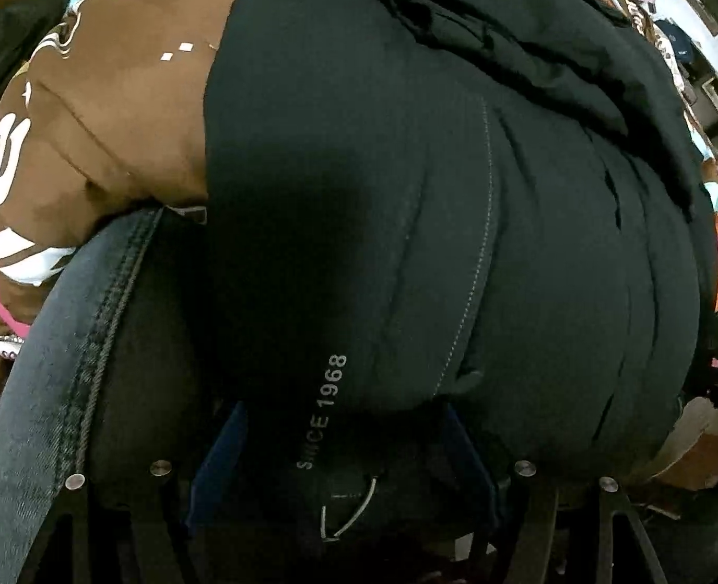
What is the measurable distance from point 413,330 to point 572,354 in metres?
0.082

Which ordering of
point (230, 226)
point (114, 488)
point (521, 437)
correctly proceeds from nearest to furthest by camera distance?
point (114, 488) → point (230, 226) → point (521, 437)

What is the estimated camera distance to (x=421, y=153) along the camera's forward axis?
0.346 feet

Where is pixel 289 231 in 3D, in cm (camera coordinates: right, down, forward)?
(-2.2, -2.0, 10.1)

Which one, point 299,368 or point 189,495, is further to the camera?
point 299,368

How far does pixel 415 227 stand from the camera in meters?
0.106

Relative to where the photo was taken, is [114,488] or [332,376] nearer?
[114,488]

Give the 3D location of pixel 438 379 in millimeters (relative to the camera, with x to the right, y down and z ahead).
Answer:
(30, 32, 114)

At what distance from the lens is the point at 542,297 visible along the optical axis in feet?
0.391

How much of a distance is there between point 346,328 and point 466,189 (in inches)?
2.64

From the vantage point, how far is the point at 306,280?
102 mm

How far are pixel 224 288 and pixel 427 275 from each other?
70mm

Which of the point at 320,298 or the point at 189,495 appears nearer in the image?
the point at 189,495

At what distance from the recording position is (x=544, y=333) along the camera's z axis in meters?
0.120

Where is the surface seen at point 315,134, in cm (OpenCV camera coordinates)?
(-1.4, -5.4, 9.8)

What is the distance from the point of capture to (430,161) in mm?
107

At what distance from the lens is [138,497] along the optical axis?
5.0 cm

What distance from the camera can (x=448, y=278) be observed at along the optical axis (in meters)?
0.110

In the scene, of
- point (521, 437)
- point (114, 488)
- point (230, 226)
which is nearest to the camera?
point (114, 488)

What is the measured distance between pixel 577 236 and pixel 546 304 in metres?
0.038

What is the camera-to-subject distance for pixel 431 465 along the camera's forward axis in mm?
116

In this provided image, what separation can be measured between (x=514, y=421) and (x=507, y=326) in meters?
0.043

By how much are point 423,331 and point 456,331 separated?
13 millimetres
